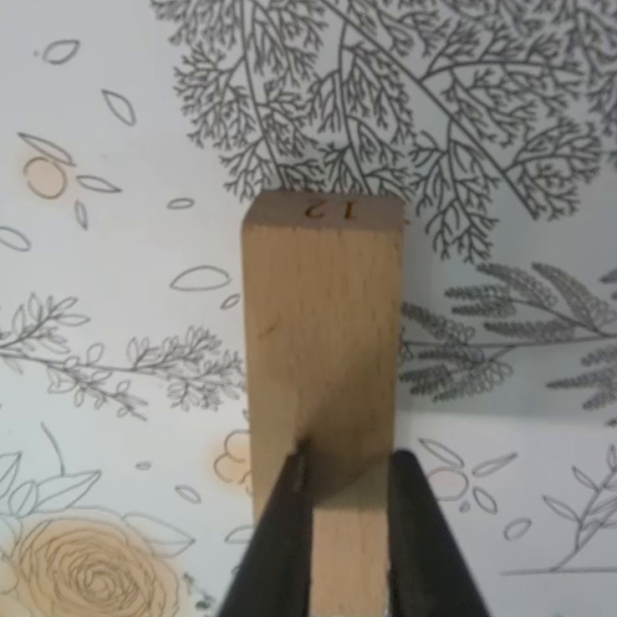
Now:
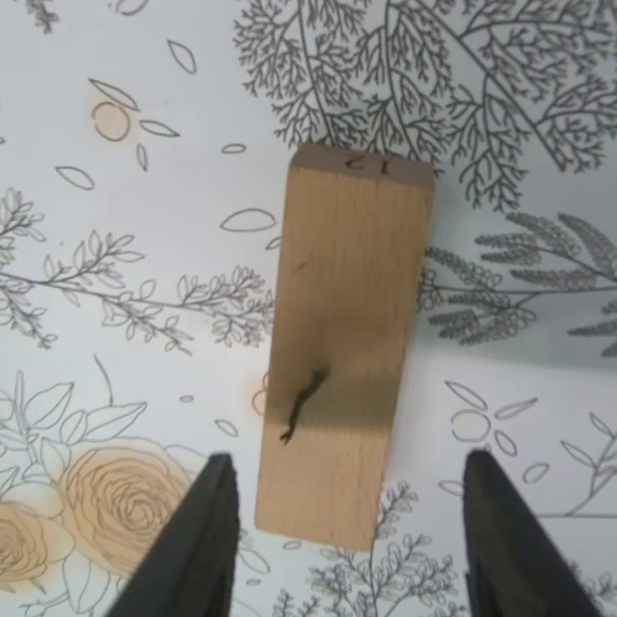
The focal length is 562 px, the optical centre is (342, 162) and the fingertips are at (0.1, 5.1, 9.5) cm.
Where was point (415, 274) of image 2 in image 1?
[393, 327]
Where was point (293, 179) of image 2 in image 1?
[248, 236]
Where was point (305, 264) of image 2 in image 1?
[274, 327]
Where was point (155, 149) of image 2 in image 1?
[95, 206]
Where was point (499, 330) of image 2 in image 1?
[474, 385]
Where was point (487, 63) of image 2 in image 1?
[451, 107]
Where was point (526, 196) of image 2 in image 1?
[497, 246]
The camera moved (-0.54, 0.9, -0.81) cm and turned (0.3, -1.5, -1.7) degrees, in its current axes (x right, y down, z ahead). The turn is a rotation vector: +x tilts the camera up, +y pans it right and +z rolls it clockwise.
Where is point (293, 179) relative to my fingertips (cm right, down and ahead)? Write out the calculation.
Same point in image 1: (248, 236)
Lens distortion: small
Corrected for the turn = (248, 236) rotated by (-0.3, 1.5, 1.7) degrees = (261, 236)
Shift in y = 236 - 179 = 57 px
Pixels from centre = 236 - 162 = 74 px
Depth = (focal length × move down - pixels from centre × move ahead) / shift = (562 × 0.9 - 74 × (-0.81)) / 57 = (505.8 - (-59.94)) / 57 = 565.74 / 57 = 9.9 cm
Right of the camera = (x - centre x) × depth / focal length = (293 - 342) × 9.9 / 562 = -0.9 cm
Down from the camera = (y - centre y) × depth / focal length = (179 - 162) × 9.9 / 562 = 0.3 cm
From the fingertips = (right, down, depth) - fingertips = (-0.9, 0.3, 9.9) - (0.1, 5.1, 9.5) = (-1.0, -4.8, 0.4) cm
If I closed now, would that point be between the fingertips? no
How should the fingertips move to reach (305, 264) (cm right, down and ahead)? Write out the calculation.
Same point in image 1: (274, 327)
Lens distortion: small
Corrected for the turn = (274, 327) rotated by (-0.3, 1.5, 1.7) degrees = (284, 328)
Shift in y = 328 - 264 = 64 px
Pixels from centre = 328 - 162 = 166 px
Depth = (focal length × move down - pixels from centre × move ahead) / shift = (562 × 0.9 - 166 × (-0.81)) / 64 = (505.8 - (-134.46)) / 64 = 640.26 / 64 = 10.0 cm
Right of the camera = (x - centre x) × depth / focal length = (305 - 342) × 10.0 / 562 = -0.7 cm
Down from the camera = (y - centre y) × depth / focal length = (264 - 162) × 10.0 / 562 = 1.8 cm
From the fingertips = (right, down, depth) - fingertips = (-0.7, 1.8, 10.0) - (0.1, 5.1, 9.5) = (-0.8, -3.3, 0.5) cm
If I closed now, would that point be between the fingertips? no
